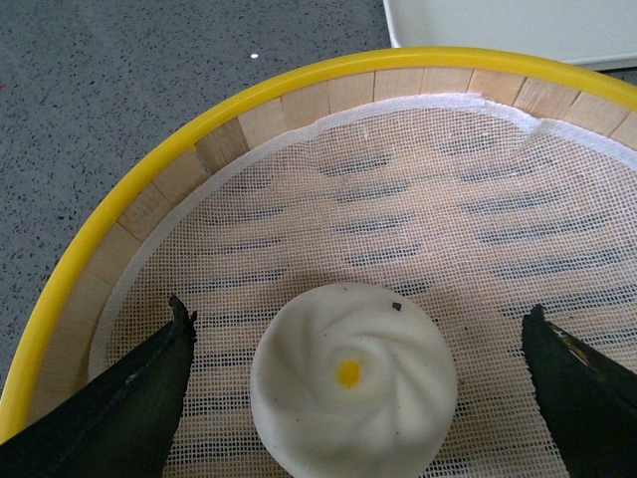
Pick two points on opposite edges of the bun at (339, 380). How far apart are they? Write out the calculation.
True span ≈ 5.3 cm
Endpoints: (251, 380), (455, 380)
Span in pixels = 455 - 251 = 204 px
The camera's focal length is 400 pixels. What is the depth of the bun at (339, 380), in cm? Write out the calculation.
Distance from the camera = focal length × true span / span in pixels = 400 × 5.3 / 204 = 10.4 cm
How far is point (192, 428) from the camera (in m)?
0.121
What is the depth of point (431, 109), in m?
0.149
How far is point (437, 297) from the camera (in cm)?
13.6
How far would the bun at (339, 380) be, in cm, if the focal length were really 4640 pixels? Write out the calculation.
Distance from the camera = focal length × true span / span in pixels = 4640 × 5.3 / 204 = 120.5 cm
